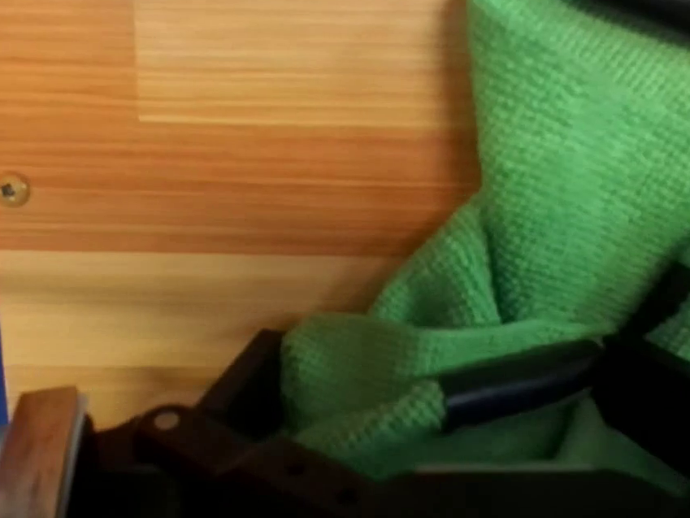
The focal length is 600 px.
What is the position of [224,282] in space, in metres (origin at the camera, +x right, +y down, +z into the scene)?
(-0.031, 0.006, 0.152)

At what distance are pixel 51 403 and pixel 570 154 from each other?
0.113 m

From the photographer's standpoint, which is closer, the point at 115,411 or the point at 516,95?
the point at 516,95

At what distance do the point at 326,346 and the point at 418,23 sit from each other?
78mm

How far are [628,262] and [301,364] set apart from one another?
0.257 ft

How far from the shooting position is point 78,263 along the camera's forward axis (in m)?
0.151

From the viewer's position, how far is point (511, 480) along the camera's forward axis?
9.1 cm

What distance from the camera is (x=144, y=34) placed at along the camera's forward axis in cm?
13.9

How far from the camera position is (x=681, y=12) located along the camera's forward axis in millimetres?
126

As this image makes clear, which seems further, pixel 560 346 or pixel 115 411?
pixel 115 411

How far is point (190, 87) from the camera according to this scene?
142 millimetres

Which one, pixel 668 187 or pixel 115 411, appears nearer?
pixel 668 187

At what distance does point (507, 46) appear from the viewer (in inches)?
4.99

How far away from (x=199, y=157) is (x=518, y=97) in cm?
7.5

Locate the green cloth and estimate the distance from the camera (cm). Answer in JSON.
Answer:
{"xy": [588, 202], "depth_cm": 13.3}

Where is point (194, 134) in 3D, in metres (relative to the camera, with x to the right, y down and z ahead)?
(-0.036, -0.030, 0.144)

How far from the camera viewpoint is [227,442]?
9.9 cm

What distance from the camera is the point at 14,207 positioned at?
0.147 m
